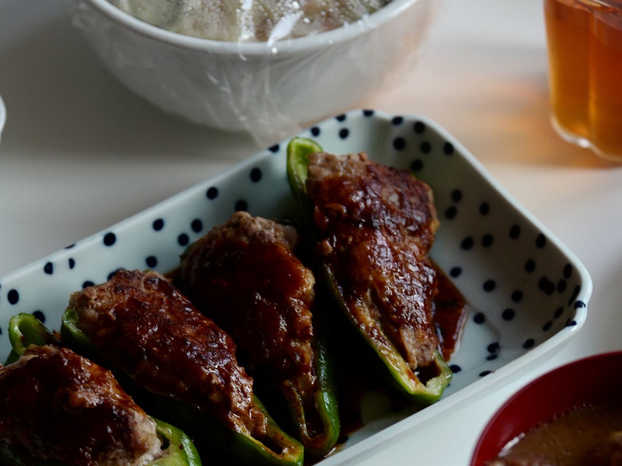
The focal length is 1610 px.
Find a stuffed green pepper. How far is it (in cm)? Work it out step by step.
Pixel: (376, 256)
Edges: (305, 138), (436, 398)
Apparent size = √((436 - 305)² + (398 - 138)²) = 291 px
True size ≈ 8.9 cm
Distance from the camera = focal length × true size / apparent size = 1610 × 8.9 / 291 = 49.2 cm
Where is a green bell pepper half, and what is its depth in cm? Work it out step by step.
Pixel: (381, 341)
Edges: (287, 146), (427, 403)
Apparent size = √((427 - 287)² + (403 - 146)²) = 293 px
True size ≈ 8.7 cm
Distance from the camera = focal length × true size / apparent size = 1610 × 8.7 / 293 = 47.8 cm
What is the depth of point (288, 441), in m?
0.458
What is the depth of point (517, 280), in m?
0.508
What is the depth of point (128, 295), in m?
0.474
